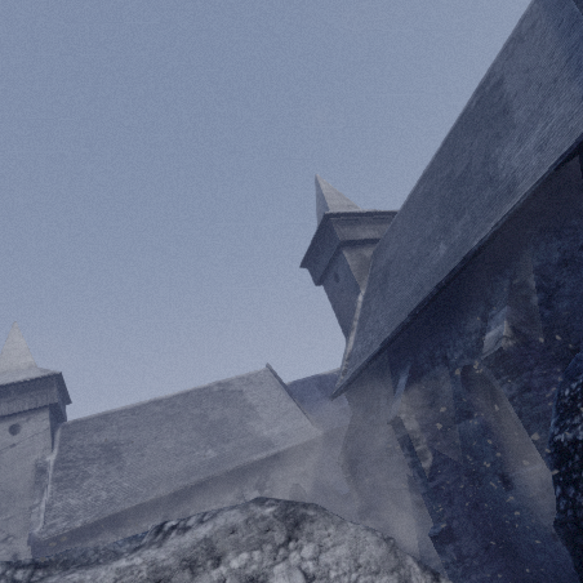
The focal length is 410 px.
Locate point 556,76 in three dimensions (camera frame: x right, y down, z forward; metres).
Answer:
(5.68, -4.60, 8.11)

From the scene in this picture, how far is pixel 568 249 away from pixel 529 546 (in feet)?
22.9

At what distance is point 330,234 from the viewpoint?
2028 cm

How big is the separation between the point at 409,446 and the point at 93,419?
2042 cm

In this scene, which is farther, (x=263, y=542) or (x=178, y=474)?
(x=178, y=474)

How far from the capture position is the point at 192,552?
12.0ft

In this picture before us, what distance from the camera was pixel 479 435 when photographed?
10.0 m

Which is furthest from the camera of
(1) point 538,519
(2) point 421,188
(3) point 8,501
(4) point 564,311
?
(3) point 8,501

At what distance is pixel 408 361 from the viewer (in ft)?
40.3

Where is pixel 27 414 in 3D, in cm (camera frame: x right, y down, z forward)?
(-1342, 634, 2332)

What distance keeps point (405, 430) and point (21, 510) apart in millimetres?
19462

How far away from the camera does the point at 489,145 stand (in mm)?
10408

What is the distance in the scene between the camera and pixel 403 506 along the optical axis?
13.7 meters

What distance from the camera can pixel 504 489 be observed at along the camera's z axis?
9.53 metres

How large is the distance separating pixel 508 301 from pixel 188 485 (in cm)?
1748

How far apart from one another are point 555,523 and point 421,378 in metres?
8.07

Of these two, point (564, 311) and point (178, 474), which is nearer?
point (564, 311)

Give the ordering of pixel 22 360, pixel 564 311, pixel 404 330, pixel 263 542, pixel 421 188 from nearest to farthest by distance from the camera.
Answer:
pixel 263 542 → pixel 564 311 → pixel 404 330 → pixel 421 188 → pixel 22 360

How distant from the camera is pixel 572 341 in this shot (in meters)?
7.43

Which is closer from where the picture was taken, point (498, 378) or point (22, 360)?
point (498, 378)

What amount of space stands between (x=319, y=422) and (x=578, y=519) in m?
21.9

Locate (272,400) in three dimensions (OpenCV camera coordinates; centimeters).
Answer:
(-99, 679, 2629)

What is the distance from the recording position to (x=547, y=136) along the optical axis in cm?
764
